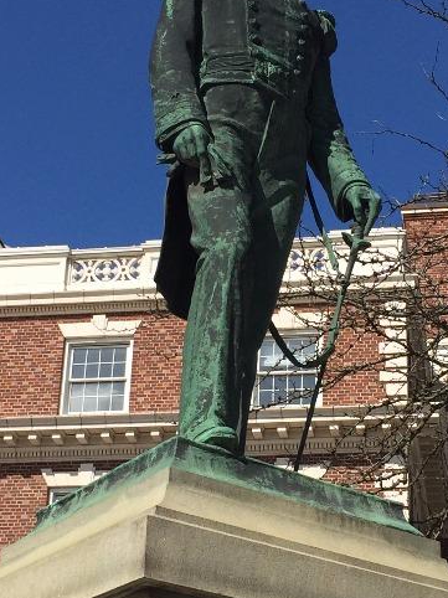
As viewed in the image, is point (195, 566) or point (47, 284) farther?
point (47, 284)

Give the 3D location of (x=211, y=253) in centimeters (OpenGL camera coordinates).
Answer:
(-5, 17, -507)

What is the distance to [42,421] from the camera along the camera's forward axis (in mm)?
30927

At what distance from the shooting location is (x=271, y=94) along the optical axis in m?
5.47

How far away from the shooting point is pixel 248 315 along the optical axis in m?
5.14

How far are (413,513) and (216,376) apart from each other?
15798 millimetres

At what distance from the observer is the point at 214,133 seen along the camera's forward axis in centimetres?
528

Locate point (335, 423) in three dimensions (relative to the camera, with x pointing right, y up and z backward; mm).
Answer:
(2330, -2603, -28266)

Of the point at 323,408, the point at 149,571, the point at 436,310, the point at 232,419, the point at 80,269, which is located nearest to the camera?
the point at 149,571

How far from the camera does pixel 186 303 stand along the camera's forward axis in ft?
18.2

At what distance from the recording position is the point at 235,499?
455 centimetres

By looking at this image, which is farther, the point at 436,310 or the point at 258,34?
the point at 436,310

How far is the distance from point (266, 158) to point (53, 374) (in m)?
27.4

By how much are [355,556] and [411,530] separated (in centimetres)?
44

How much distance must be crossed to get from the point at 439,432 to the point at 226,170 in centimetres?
1050

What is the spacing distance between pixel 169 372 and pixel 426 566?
2685 cm

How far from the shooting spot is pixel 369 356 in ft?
100

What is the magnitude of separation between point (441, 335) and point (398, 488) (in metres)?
1.48

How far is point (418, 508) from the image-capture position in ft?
96.6

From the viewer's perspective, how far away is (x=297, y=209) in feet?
18.2

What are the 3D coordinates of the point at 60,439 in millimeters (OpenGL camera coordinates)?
(-3724, -3206, -30965)

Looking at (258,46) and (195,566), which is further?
(258,46)

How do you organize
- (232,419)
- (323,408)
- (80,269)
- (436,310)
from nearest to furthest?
(232,419)
(436,310)
(323,408)
(80,269)
